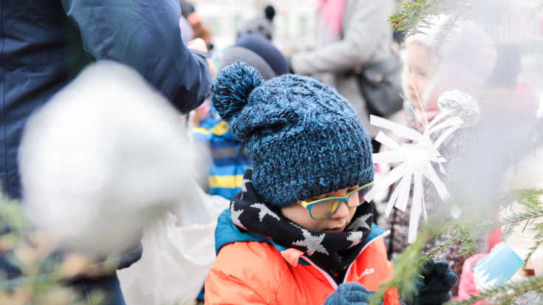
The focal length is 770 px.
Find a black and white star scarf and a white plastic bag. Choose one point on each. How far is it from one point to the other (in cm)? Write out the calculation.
Black and white star scarf: pixel (295, 233), depth ≈ 117.0 cm
White plastic bag: pixel (173, 257), depth ≈ 161.0 cm
Offset across the image ≈ 28.1 cm
Depth offset = 161.0 − 117.0 = 44.0 cm
Straight-line distance = √(offset across the image² + depth offset²) = √(28.1² + 44.0²) = 52.2 cm
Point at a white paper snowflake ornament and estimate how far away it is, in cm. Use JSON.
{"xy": [419, 155], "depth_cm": 110.4}
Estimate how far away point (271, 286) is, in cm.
119.0
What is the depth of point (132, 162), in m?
0.704
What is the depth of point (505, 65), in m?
0.745
